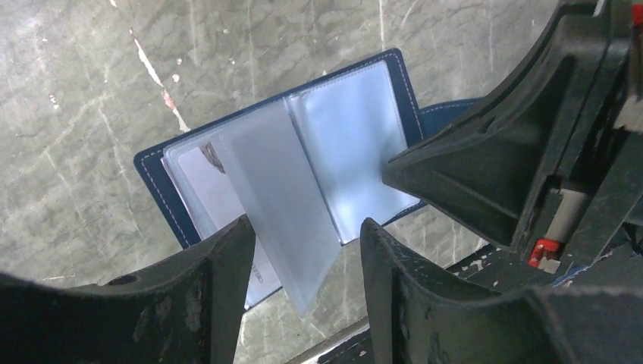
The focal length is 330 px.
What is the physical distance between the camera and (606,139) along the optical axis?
0.328ft

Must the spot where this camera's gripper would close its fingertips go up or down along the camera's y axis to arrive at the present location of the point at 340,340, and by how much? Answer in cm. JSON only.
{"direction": "down", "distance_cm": 9.5}

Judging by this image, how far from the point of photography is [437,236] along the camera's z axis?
234 millimetres

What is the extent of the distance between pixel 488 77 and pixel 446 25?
4.6cm

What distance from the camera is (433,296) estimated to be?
0.061 metres

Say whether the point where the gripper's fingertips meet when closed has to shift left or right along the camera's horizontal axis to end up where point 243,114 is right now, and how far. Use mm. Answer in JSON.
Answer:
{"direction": "left", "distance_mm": 36}

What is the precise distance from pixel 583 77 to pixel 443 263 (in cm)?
17.4

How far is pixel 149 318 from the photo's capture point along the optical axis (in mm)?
57

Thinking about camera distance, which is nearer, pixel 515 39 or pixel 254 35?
pixel 254 35

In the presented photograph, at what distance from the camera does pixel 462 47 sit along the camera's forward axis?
0.206 m

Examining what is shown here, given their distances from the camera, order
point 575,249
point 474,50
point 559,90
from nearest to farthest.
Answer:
1. point 559,90
2. point 575,249
3. point 474,50

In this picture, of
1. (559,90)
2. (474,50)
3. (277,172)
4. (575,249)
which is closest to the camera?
(559,90)

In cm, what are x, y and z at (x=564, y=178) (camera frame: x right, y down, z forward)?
(8.6, -0.2, 11.4)

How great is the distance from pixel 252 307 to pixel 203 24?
169mm

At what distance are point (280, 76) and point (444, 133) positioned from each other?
0.307 feet

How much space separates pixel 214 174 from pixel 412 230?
136mm

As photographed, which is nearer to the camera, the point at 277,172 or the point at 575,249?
the point at 575,249

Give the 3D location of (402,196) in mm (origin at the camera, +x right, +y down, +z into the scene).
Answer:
(54, 8, 217)

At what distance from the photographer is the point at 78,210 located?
0.572 feet

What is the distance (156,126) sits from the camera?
17.5 cm

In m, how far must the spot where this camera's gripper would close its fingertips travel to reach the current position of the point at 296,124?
0.064

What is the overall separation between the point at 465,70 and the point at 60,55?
0.227 meters

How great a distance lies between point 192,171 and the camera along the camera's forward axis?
0.578 ft

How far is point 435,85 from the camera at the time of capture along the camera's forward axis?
0.208m

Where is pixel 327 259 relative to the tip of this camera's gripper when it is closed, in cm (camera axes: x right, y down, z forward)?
(1.0, 2.7, 4.5)

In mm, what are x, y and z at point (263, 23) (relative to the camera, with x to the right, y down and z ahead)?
(-31, -87, 176)

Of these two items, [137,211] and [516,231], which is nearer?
[516,231]
